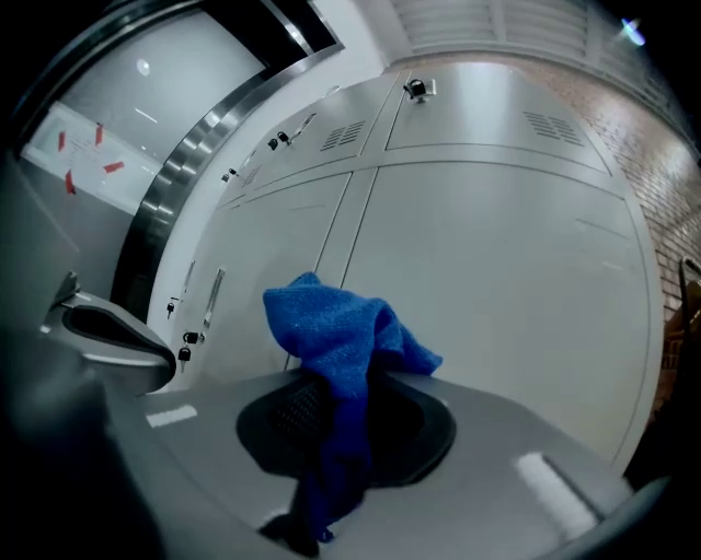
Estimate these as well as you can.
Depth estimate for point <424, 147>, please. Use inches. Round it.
Its depth is about 5 in.
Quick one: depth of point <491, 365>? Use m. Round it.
Around 0.07 m.
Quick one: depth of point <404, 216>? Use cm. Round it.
Maybe 12 cm.
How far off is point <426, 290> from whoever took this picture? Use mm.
I'd say 100 mm.
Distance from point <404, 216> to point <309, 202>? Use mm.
119 mm or so.
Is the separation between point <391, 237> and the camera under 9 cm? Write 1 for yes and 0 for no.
0
